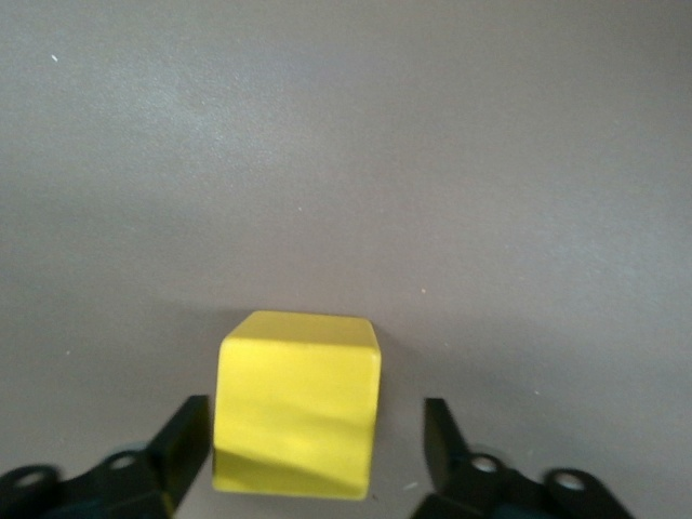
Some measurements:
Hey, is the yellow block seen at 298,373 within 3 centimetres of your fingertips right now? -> No.
